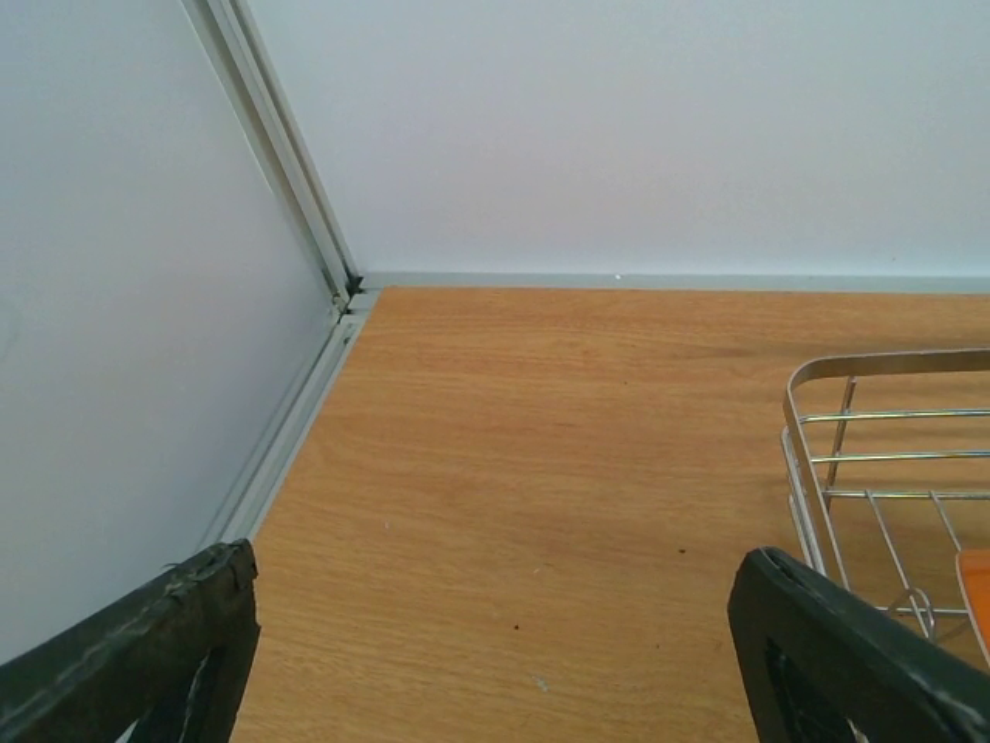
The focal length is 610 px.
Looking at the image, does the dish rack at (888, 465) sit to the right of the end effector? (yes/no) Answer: yes
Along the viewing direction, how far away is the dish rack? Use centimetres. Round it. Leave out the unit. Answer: 35
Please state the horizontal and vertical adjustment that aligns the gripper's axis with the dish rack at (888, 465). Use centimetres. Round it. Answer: 23 to the right, then 13 down
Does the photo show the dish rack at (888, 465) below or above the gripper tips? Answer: above
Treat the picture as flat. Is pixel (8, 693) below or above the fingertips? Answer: below
